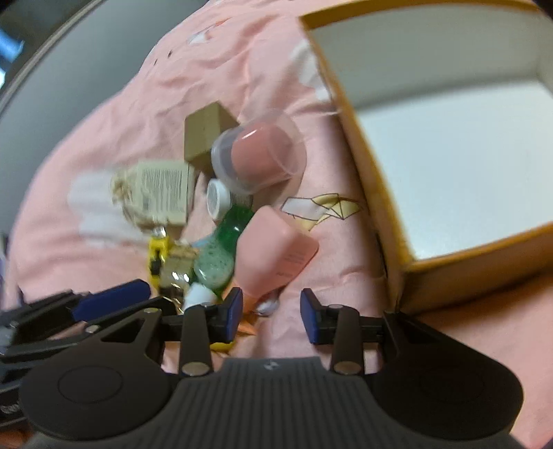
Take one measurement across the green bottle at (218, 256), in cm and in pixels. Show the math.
Actual size ≈ 7.4 cm
Opposite edges: (205, 285), (243, 206)
Size in the image = sqrt((243 - 205)^2 + (285 - 206)^2) = 88 px
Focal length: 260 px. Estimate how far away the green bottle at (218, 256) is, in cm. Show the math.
Depth = focal length * actual size / size in the image = 260 * 7.4 / 88 = 21.9 cm
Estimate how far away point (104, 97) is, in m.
1.03
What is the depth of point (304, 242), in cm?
17.5
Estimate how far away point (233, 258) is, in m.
0.20
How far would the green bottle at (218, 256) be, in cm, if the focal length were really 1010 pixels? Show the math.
Depth = focal length * actual size / size in the image = 1010 * 7.4 / 88 = 84.9 cm
